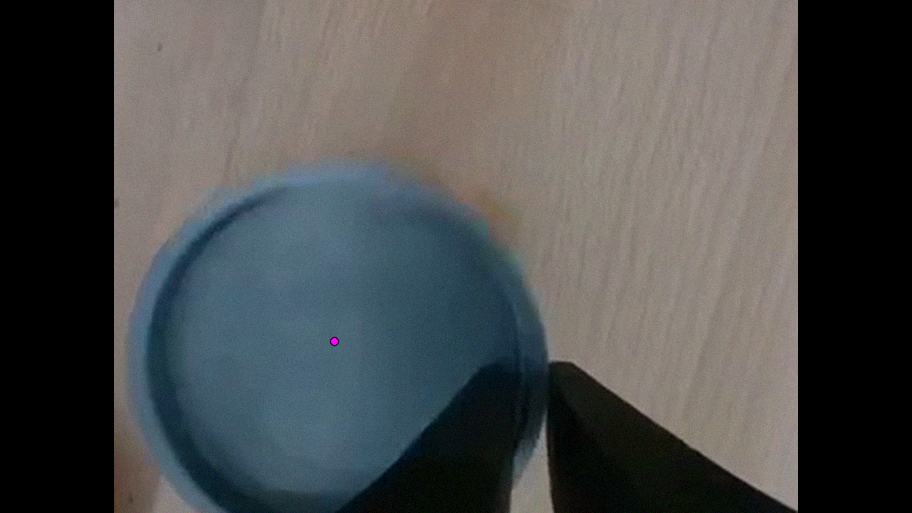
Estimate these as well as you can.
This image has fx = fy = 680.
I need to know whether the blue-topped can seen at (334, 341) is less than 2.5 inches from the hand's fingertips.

yes

